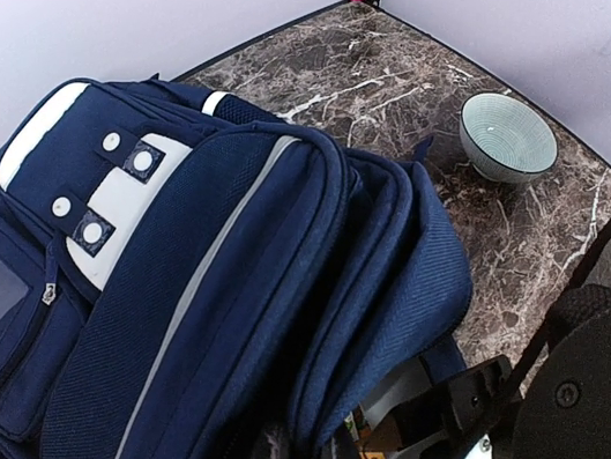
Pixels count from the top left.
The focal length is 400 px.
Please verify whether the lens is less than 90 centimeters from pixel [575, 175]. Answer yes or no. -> Yes
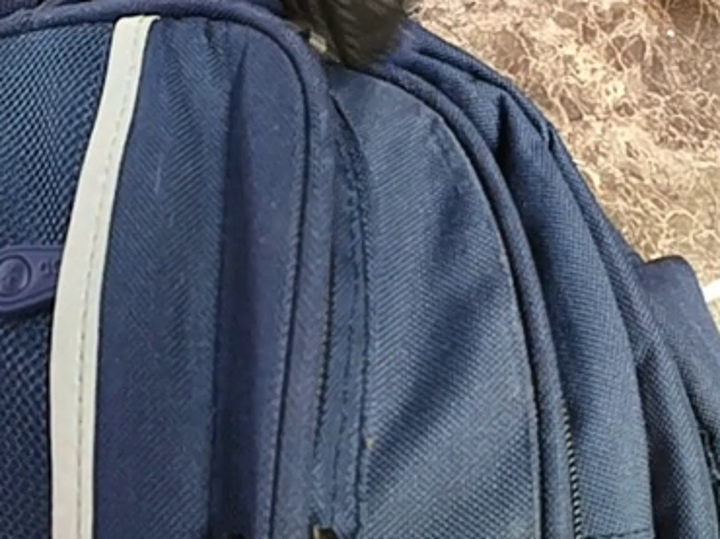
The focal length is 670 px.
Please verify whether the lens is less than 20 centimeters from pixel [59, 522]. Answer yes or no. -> Yes
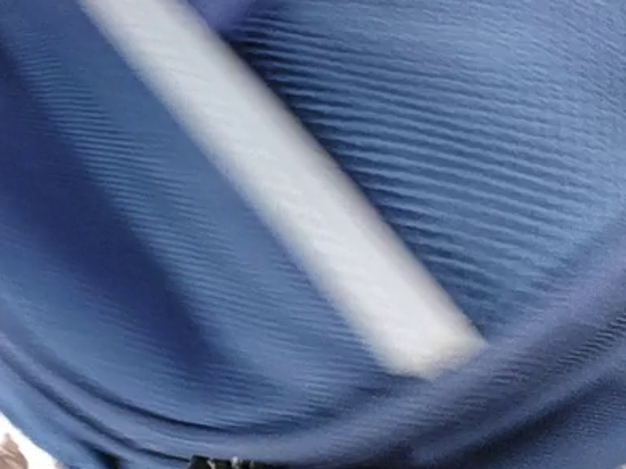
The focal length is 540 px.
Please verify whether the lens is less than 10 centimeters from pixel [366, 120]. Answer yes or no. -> Yes
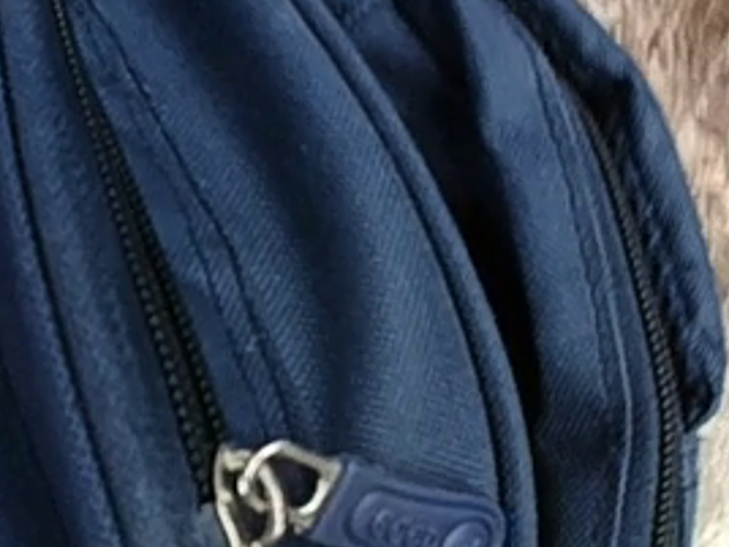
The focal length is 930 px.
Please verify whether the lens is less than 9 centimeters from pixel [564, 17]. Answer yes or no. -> No
